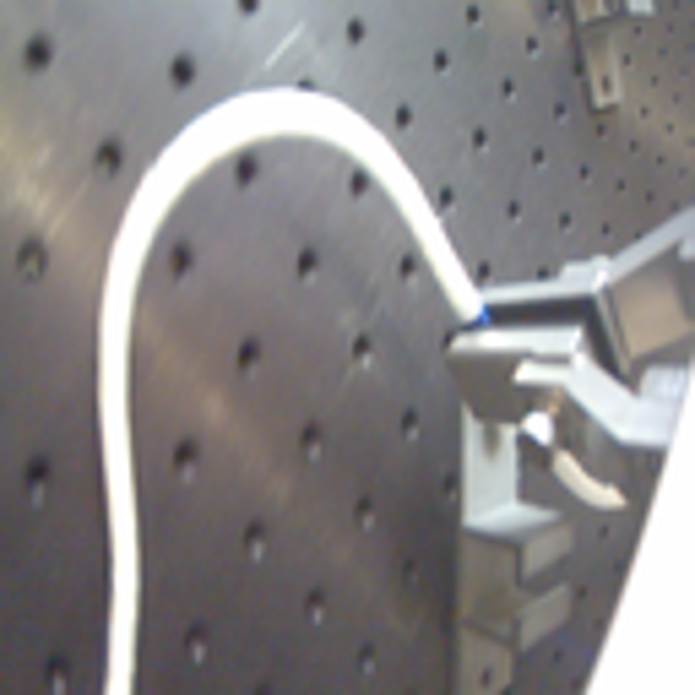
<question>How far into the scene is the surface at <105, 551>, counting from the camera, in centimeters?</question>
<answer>12.0 cm</answer>
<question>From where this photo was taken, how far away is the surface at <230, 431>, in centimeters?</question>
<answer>13.9 cm</answer>
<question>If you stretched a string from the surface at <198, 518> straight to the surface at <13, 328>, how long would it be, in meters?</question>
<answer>0.055 m</answer>
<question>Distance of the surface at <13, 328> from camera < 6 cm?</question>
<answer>no</answer>
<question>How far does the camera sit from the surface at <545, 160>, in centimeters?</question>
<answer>21.7 cm</answer>
